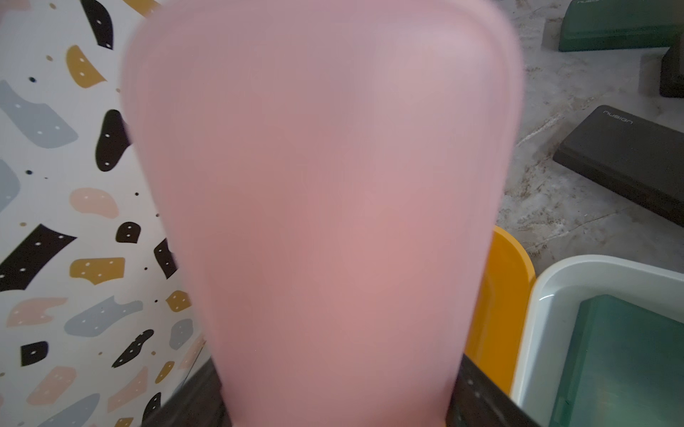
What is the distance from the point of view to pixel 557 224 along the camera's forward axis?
26.1 centimetres

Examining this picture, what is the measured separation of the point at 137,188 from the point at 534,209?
42.8 centimetres

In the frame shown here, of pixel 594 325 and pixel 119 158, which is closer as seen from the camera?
pixel 594 325

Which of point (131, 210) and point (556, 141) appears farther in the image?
point (556, 141)

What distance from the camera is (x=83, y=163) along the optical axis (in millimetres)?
205

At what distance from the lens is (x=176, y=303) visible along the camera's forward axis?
0.302 m

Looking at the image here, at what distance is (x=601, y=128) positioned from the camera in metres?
0.262

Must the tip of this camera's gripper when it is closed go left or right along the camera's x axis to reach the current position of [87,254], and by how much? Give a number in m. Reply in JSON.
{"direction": "left", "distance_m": 0.230}

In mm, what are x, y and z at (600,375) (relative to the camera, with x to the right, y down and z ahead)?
(203, 111, 185)

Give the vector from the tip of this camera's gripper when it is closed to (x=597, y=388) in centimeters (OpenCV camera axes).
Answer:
(19.8, 6.8, 8.7)

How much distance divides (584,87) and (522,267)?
286 millimetres

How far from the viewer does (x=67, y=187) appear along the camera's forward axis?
0.200m

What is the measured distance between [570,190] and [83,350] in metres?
0.534

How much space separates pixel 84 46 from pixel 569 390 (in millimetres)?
459

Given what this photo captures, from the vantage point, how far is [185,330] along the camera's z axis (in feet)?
1.049

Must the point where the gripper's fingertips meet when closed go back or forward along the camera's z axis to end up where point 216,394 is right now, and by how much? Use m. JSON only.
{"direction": "back", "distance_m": 0.020}

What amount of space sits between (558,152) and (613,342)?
7.41 inches

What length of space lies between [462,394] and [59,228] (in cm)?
30.4

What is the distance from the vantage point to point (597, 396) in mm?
181

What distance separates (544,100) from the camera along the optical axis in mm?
324

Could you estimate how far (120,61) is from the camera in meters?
0.206

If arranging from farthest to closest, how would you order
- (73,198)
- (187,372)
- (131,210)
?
1. (187,372)
2. (131,210)
3. (73,198)

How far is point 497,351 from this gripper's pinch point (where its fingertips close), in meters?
0.178

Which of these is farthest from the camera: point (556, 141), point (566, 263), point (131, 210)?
point (556, 141)

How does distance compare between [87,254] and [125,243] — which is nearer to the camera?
[87,254]

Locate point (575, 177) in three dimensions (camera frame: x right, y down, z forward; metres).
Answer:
(0.272, -0.048, 0.275)

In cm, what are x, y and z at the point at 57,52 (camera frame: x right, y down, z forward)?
(-20.9, -11.9, 17.9)
